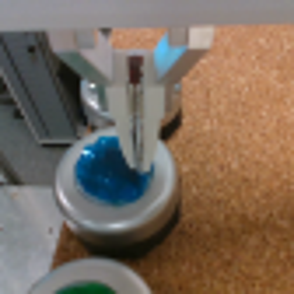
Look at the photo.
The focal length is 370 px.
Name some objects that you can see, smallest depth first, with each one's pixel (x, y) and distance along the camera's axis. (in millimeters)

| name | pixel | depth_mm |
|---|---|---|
| blue paint | [103, 173] | 191 |
| grey metal frame | [29, 68] | 1656 |

